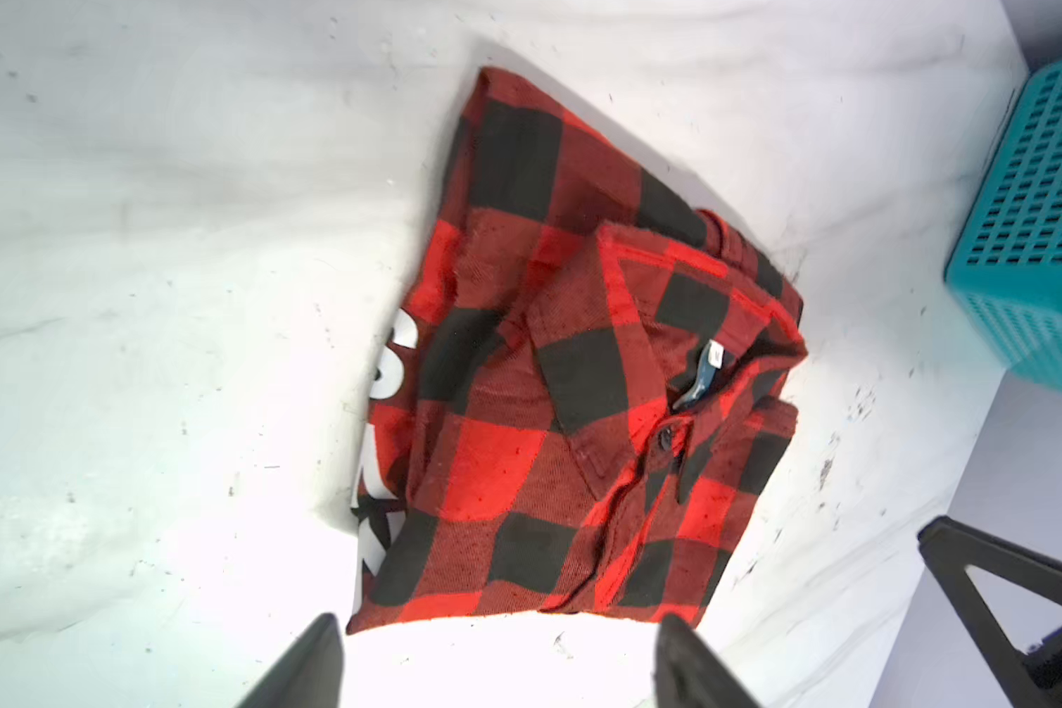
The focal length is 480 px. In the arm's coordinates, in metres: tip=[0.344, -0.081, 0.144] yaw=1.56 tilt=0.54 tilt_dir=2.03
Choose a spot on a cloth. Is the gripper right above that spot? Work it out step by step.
Cloth: pixel (541, 493)
Spot straight below the gripper: (366, 444)
Offset right in the image ≈ 0.064 m
Offset up in the image ≈ -0.022 m
Image right, in the arm's axes = (cos(yaw), sin(yaw)) = (cos(1.56), sin(1.56)) = (0.011, 1.000)
Image up, in the arm's axes = (-sin(yaw), cos(yaw)) = (-1.000, 0.011)
Move = offset right × image right + offset up × image up = 0.064 × (0.011, 1.000) + (-0.022) × (-1.000, 0.011) = (0.023, 0.064) m
Goal = tip + move = (0.344, -0.081) + (0.023, 0.064) = (0.367, -0.017) m
Distance to move = √(0.023² + 0.064²) = 0.068 m
Lined up (within 0.02 m)? 0.068 ≥ 0.02, so no
